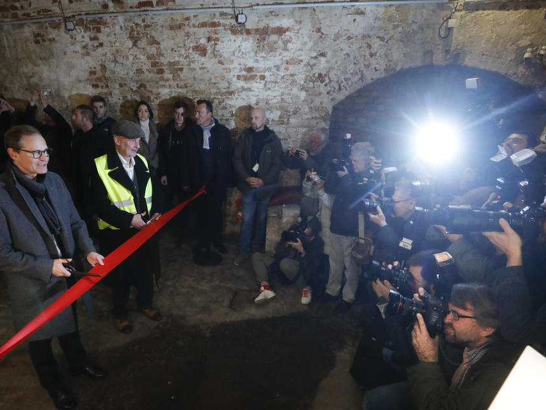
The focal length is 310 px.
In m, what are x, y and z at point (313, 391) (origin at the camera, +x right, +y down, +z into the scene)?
(0.35, 1.61, 2.67)

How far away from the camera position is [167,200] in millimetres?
4794

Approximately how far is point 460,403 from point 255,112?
366 cm

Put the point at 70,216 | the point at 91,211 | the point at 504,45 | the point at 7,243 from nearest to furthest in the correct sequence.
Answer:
the point at 7,243, the point at 70,216, the point at 91,211, the point at 504,45

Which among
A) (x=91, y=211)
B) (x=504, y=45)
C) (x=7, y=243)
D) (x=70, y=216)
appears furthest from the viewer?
(x=504, y=45)

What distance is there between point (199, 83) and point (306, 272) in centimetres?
314

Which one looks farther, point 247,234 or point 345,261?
point 247,234

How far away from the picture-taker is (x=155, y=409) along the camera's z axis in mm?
2493

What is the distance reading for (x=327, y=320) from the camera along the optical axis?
11.3 feet

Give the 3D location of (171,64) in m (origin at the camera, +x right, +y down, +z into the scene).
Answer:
(-1.50, -2.07, 4.55)

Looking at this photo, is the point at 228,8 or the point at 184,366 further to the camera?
the point at 228,8

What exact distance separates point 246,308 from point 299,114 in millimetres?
2804

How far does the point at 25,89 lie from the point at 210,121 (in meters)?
3.26

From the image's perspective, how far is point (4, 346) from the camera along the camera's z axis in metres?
2.10

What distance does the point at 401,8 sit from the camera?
154 inches

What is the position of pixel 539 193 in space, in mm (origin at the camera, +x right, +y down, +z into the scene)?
(1987, -88, 2292)

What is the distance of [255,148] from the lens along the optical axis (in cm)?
438

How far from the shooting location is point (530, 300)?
1740mm

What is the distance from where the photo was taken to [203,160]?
433cm

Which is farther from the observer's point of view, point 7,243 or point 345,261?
point 345,261

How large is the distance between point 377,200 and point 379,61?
2.37 m

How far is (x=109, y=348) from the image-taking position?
9.95 ft

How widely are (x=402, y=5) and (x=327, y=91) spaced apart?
1351 millimetres
